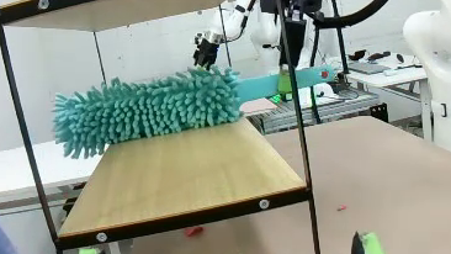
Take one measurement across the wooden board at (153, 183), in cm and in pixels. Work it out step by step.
True size: about 19.2 cm
Edges: (79, 198), (282, 159)
Size in the image = sqrt((282 - 79)^2 + (198 - 159)^2) = 207 px
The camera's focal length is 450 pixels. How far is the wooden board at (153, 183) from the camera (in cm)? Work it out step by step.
Depth = focal length * true size / size in the image = 450 * 19.2 / 207 = 41.7 cm
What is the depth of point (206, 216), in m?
0.331
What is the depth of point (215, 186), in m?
0.373
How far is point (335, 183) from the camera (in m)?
0.739
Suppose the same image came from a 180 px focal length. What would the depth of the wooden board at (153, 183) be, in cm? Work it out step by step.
Depth = focal length * true size / size in the image = 180 * 19.2 / 207 = 16.7 cm
